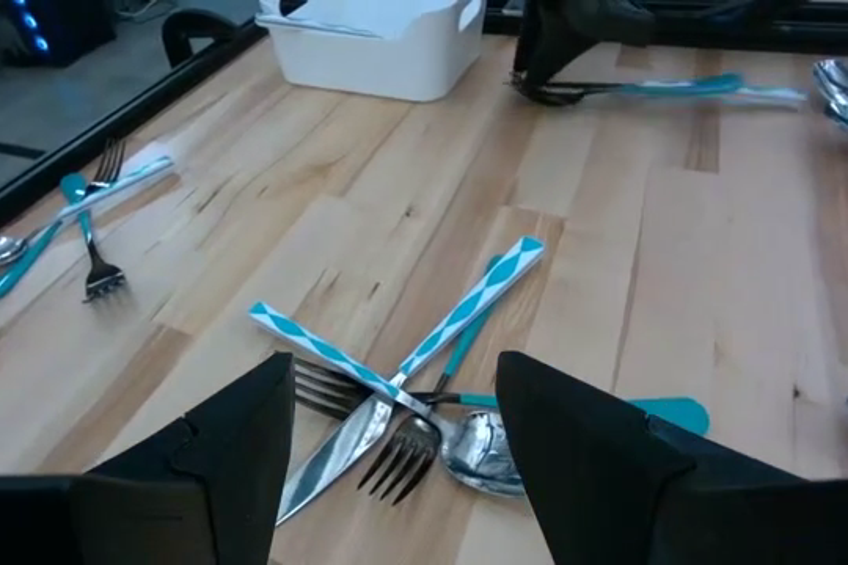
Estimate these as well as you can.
- Vertical TCP aim correction toward the white bin at (382,47) (wrist cam): up
- the teal-and-white handle at (525,253) horizontal offset from tool tip: right by 92 mm
